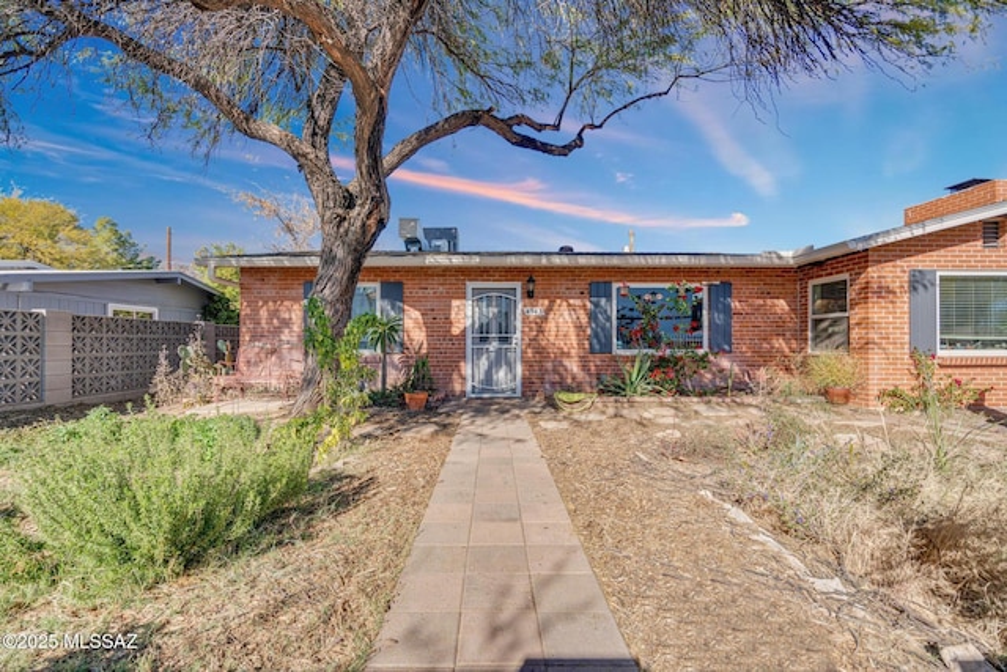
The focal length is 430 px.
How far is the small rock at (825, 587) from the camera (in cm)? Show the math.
Edge pixels: (812, 586), (844, 586)
Real size ≈ 17.2 cm
Apparent size = 844 - 812 = 32 px
Distance = focal length * real size / apparent size = 430 * 17.2 / 32 = 231.1 cm
